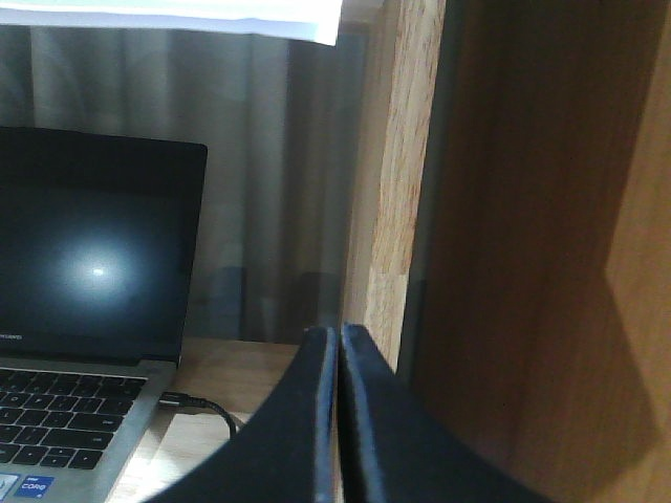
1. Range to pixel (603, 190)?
Its depth is about 34.2 cm.
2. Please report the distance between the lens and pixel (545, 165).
I'd estimate 41.6 cm.
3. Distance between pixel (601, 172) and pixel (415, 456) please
~32.8 cm
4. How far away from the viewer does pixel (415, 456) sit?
Estimated at 6.9 cm.
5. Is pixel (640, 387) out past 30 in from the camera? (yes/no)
no
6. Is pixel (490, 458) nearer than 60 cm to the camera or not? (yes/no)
yes
